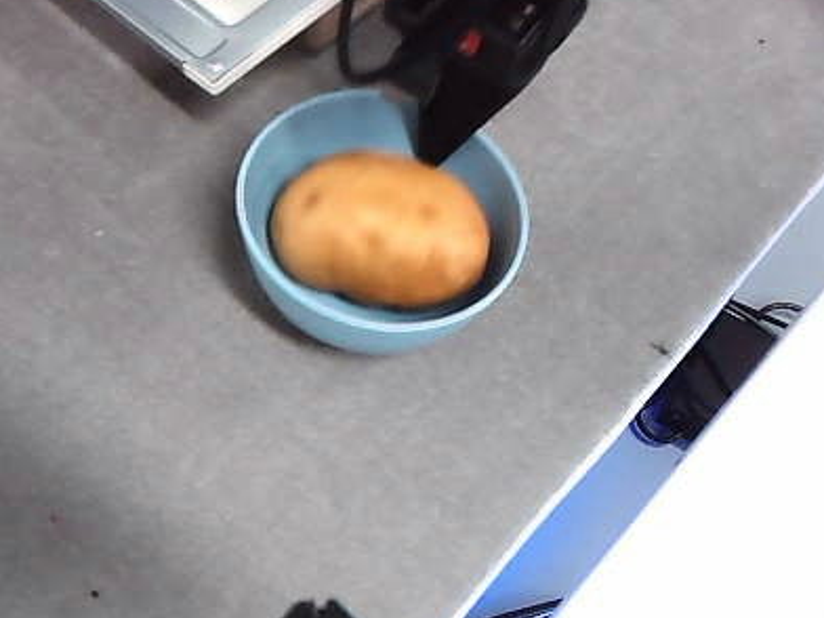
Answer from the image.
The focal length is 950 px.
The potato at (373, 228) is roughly 0.064 meters across.
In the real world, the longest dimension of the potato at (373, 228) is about 0.093 meters.
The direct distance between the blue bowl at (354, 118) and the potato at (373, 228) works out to 0.060 meters.
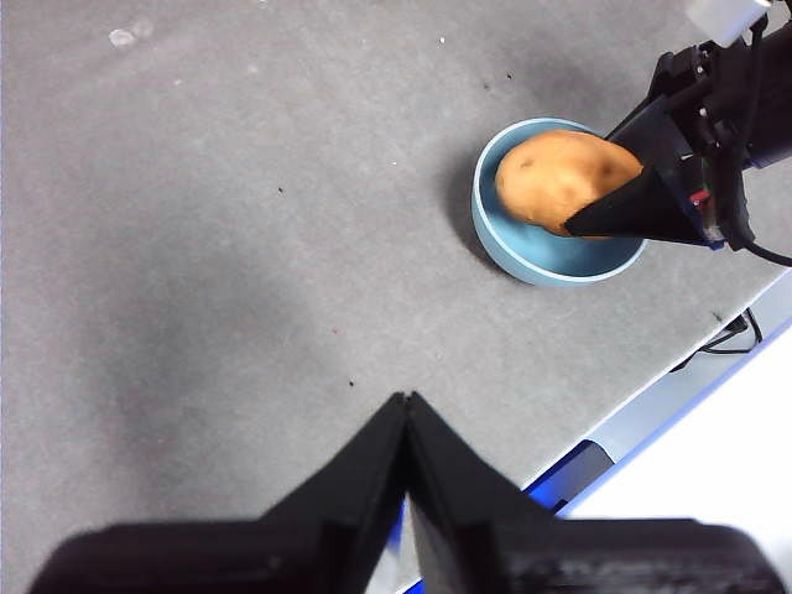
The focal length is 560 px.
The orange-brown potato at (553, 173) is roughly 0.069 meters across.
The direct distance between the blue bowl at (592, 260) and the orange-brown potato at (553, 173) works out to 0.071 meters.
